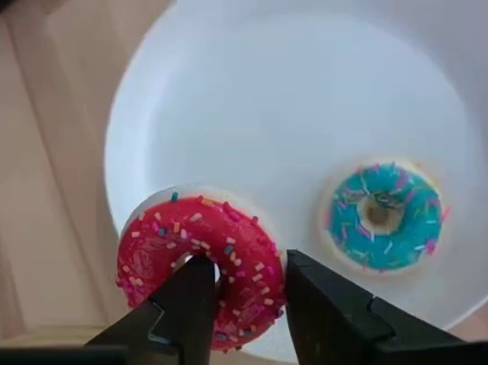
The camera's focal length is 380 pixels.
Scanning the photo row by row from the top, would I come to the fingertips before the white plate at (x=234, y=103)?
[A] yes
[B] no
[B]
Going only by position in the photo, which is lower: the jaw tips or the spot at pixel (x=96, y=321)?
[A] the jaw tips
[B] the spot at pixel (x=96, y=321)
[B]
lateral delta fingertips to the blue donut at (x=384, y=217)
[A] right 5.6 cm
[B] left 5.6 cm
[A]
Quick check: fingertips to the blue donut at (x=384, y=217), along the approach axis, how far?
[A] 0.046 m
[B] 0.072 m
[A]
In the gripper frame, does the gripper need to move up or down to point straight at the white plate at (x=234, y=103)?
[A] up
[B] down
[A]
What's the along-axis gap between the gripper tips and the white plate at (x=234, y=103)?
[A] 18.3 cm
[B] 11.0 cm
[B]
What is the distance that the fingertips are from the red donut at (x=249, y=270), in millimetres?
15 mm.
